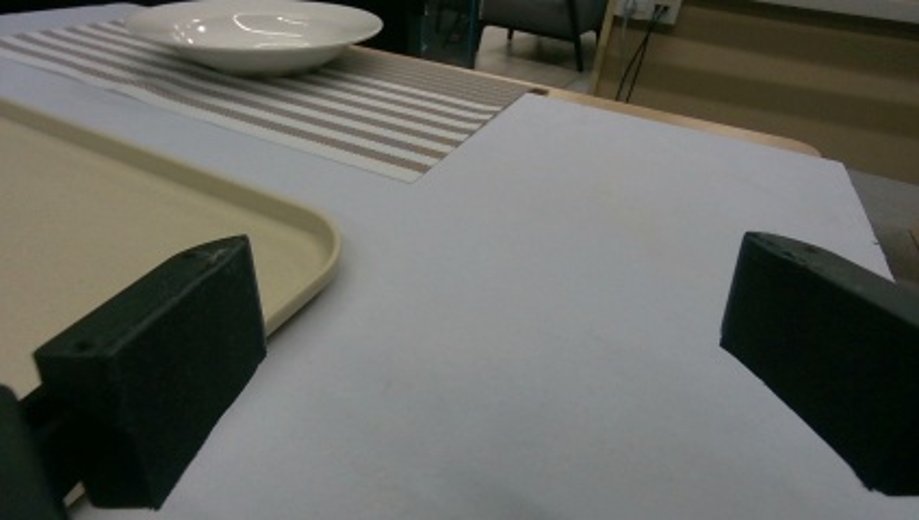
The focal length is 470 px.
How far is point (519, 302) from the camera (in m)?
0.197
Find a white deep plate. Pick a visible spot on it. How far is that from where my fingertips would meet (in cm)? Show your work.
Where the fingertips would meet: pixel (496, 287), depth ≈ 11.2 cm
White deep plate: pixel (265, 27), depth ≈ 48.1 cm
Forward = object depth - fingertip depth = 48.1 - 11.2 = 36.9 cm
Right of the fingertips ≈ -20.7 cm
Down from the fingertips ≈ -24.6 cm
Distance = sqrt(forward^2 + right^2 + down^2) = sqrt(36.9^2 + (-20.7)^2 + (-24.6)^2) = 48.9 cm
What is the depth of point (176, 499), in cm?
12.5
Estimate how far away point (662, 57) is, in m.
1.361
